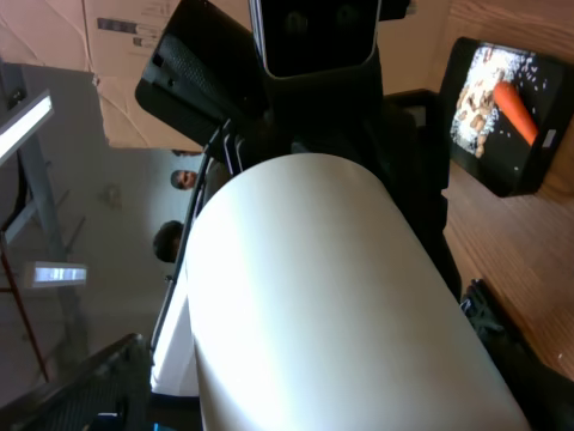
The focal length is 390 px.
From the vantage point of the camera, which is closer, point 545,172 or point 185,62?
point 185,62

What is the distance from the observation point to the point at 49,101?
343.5cm

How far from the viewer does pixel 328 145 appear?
145 mm

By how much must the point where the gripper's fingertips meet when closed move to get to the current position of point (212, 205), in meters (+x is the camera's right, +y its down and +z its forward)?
(-0.027, -0.037, 0.019)

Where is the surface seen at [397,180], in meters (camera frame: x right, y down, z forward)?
(0.038, -0.012, 0.131)

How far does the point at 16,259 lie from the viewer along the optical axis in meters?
4.02

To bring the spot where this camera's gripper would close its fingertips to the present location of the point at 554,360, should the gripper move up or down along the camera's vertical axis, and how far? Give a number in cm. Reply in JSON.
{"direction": "down", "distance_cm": 14.6}

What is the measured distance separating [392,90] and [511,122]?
316 mm

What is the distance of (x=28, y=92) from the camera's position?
3615mm

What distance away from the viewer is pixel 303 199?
3.82 inches

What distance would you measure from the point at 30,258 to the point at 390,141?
4.81 meters

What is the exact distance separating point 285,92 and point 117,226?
14.694 ft

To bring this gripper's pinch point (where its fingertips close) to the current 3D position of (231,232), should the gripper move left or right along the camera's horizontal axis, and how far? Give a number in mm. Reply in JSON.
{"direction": "left", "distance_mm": 19}

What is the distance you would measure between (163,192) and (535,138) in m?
3.93

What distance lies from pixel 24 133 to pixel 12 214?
1138 mm

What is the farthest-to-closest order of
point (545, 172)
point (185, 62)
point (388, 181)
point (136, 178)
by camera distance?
1. point (136, 178)
2. point (545, 172)
3. point (185, 62)
4. point (388, 181)

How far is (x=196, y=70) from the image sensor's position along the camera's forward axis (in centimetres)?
21.0

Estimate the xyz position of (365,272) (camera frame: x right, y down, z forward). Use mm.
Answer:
(16, 12, 78)

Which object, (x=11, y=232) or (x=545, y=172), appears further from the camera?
(x=11, y=232)

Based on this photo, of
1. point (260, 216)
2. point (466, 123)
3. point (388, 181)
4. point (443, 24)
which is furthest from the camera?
point (443, 24)

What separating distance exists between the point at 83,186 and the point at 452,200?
4.07 meters

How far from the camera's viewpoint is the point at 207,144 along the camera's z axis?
24.4cm

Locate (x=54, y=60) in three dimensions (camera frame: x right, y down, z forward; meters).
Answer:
(-0.433, -0.289, 0.745)

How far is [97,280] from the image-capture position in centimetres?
450.1

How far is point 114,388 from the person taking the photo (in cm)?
8.0

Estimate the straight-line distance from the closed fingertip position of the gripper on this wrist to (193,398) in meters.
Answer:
0.33

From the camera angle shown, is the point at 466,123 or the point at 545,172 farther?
the point at 466,123
